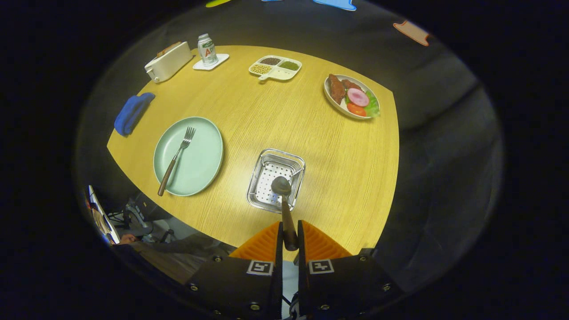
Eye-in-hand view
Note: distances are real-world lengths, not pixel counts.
Going straight from point (177,114) to point (219,147) covers 0.232 m.
From the camera's viewpoint, the closer of point (300,273) and point (344,176) is point (300,273).
Point (237,128) sits 0.339 m from the camera.
The camera sees point (193,216) at a depth of 0.277 m.
